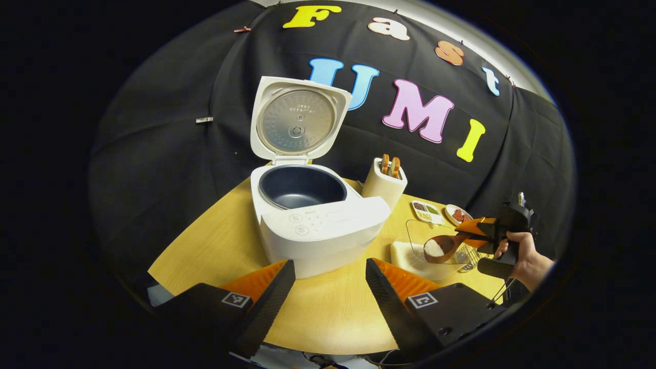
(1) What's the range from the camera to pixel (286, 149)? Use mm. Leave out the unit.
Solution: 426
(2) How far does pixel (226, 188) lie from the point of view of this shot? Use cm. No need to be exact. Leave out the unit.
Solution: 84
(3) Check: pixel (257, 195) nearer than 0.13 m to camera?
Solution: no
